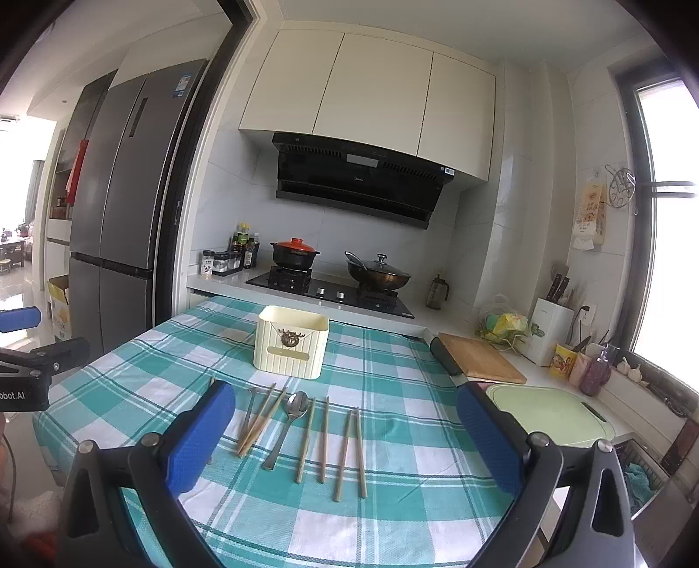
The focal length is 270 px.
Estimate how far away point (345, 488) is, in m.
0.319
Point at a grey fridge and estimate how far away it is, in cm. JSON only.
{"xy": [134, 180], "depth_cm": 86.4}
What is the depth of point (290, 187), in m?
1.394
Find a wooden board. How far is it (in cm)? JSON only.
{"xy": [479, 359], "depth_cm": 72.2}
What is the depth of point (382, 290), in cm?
126.6
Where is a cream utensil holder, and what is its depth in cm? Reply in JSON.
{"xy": [289, 338], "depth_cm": 57.5}
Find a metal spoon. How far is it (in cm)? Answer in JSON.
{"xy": [297, 405], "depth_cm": 47.7}
